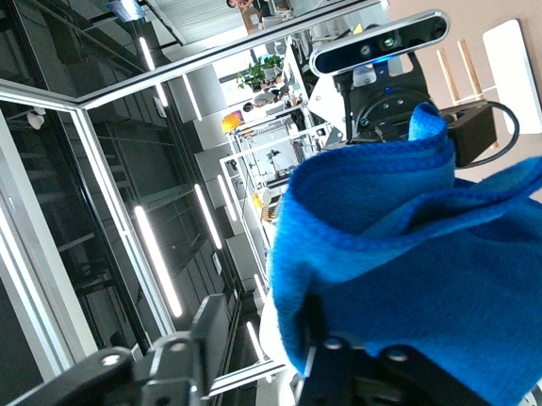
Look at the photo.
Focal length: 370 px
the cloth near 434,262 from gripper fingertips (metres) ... 0.077
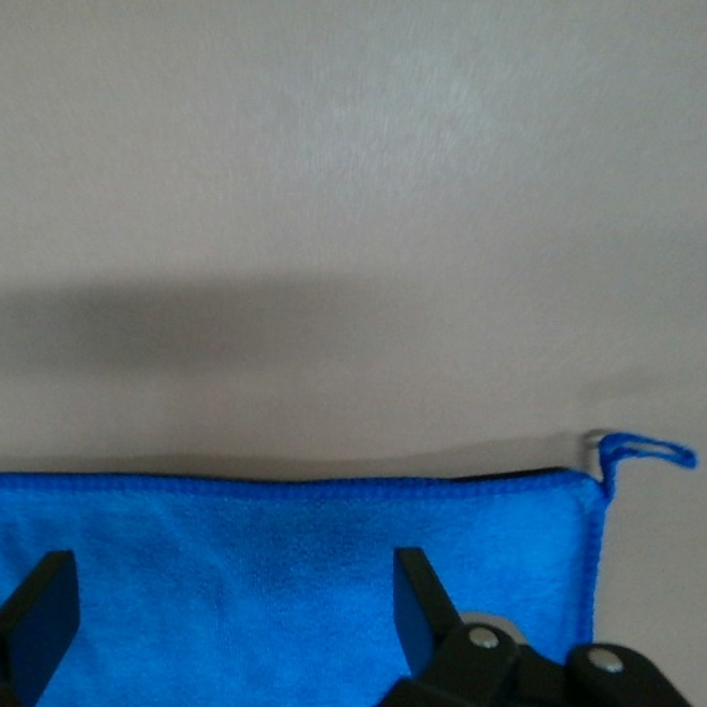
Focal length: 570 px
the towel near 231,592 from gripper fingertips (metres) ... 0.050
